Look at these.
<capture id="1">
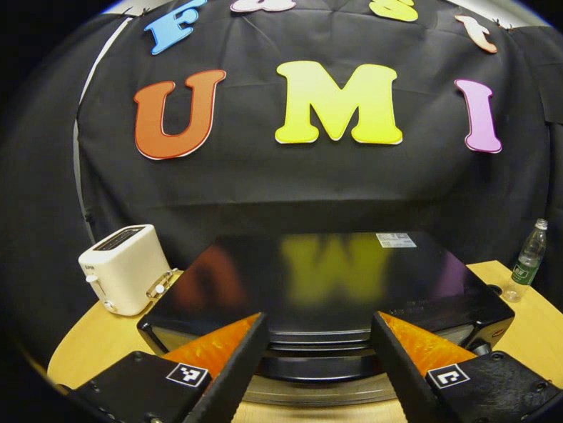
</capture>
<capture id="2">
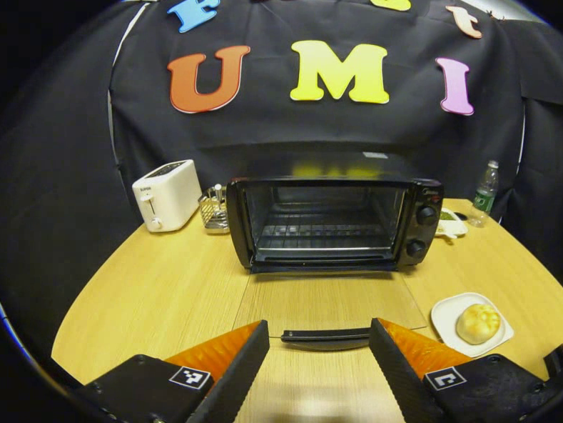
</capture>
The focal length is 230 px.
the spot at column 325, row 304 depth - 12 inches
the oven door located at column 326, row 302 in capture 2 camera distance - 12 inches
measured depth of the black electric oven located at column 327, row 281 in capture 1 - 7 inches
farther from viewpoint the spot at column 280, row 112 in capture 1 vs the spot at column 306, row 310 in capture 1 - the spot at column 280, row 112 in capture 1
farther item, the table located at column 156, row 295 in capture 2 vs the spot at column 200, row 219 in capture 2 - the spot at column 200, row 219 in capture 2
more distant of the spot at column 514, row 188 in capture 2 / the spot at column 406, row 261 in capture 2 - the spot at column 514, row 188 in capture 2
